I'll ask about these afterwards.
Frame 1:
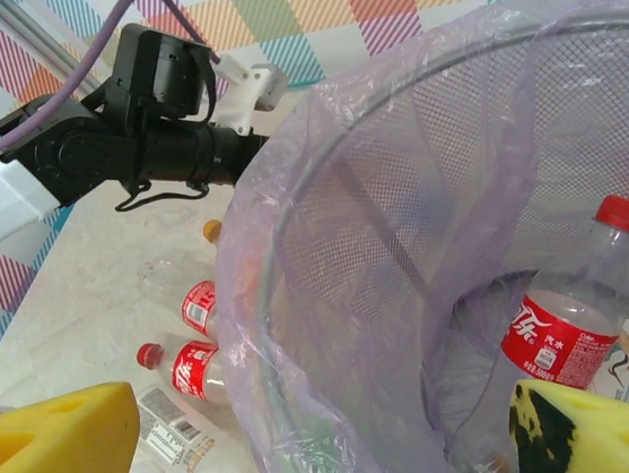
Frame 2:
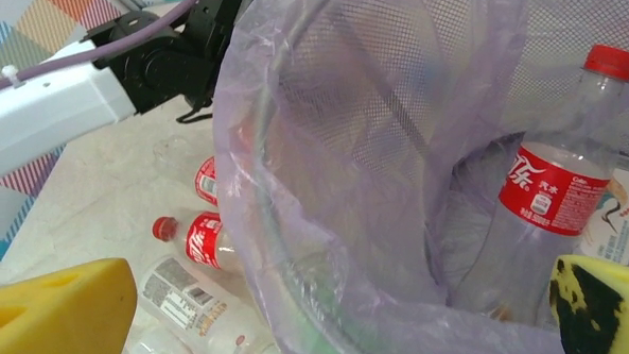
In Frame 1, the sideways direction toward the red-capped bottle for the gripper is right.
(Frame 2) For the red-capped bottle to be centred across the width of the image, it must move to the left.
